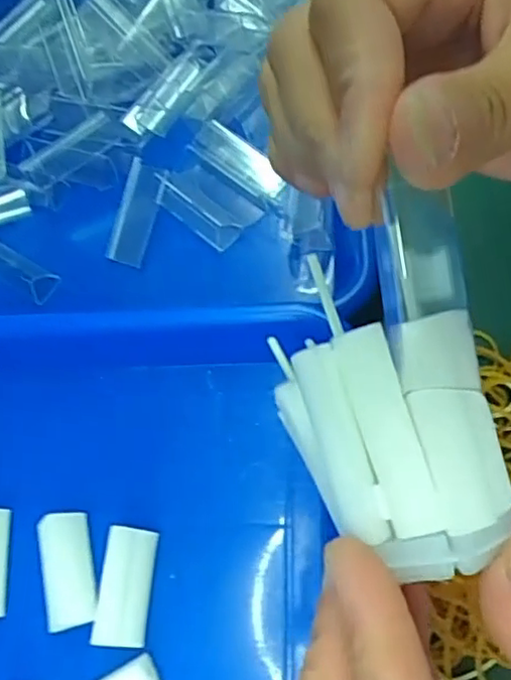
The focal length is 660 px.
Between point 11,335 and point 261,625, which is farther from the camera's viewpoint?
point 11,335

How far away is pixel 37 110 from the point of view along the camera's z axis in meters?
0.376

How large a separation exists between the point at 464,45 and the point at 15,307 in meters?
0.262

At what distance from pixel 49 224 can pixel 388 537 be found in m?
0.289

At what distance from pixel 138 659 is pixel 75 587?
0.132ft

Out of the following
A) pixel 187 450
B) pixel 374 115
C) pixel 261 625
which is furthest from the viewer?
pixel 187 450

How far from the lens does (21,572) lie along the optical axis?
0.281 meters

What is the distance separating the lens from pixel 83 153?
1.196 feet

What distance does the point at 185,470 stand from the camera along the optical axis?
288mm

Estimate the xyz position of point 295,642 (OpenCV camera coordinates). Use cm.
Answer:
(1.6, 12.0, 25.6)

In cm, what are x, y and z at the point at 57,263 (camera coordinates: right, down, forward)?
(-10.7, -4.1, 35.7)

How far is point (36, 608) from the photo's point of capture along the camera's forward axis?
27.3 centimetres

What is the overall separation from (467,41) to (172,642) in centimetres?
23.4

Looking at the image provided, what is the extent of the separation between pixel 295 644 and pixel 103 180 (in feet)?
0.851

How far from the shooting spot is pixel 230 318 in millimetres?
295

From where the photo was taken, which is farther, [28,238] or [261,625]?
[28,238]

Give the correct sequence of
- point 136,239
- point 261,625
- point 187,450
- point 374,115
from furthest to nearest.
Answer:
point 136,239 → point 187,450 → point 261,625 → point 374,115

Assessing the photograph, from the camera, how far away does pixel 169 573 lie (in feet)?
0.890

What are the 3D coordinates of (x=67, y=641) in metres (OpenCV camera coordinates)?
(-0.077, 0.123, 0.264)

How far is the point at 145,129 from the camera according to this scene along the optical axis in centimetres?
37.1

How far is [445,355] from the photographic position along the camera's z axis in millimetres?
151

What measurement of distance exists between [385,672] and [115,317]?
0.704 ft
